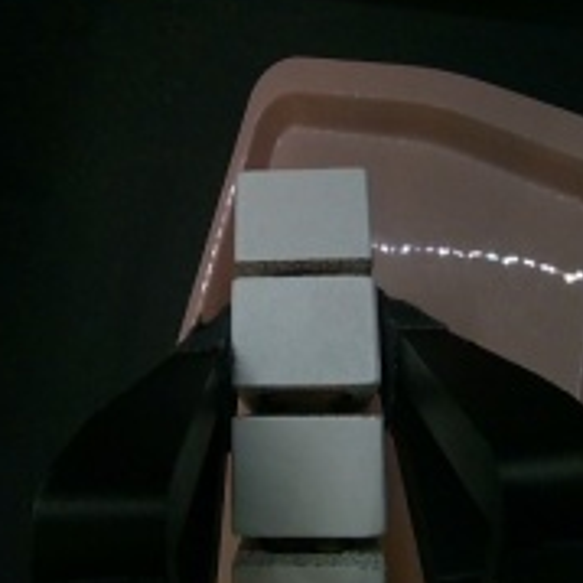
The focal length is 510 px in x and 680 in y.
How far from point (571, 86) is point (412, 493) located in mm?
144

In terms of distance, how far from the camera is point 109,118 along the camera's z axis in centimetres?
23.5

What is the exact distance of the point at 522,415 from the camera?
8.4cm

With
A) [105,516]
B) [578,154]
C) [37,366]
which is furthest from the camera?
[37,366]

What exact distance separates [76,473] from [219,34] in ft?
0.626

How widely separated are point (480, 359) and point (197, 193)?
14.5 cm

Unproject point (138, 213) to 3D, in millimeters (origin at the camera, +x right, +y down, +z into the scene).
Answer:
(-67, -26, 221)

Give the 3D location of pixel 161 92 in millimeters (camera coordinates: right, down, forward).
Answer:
(-60, -69, 231)

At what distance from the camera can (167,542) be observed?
7.2 centimetres

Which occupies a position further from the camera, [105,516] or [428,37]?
[428,37]

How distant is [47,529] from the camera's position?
0.071 meters

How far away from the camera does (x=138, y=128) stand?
0.754 ft

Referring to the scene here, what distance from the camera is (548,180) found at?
0.613 ft

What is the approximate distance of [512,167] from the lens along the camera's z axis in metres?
0.191

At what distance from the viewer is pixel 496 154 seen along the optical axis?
7.52 inches

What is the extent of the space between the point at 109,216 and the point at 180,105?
0.049 metres

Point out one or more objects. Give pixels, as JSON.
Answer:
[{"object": "pink tray", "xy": [529, 271]}, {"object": "sushi roll", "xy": [301, 337]}]

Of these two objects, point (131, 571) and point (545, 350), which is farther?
point (545, 350)
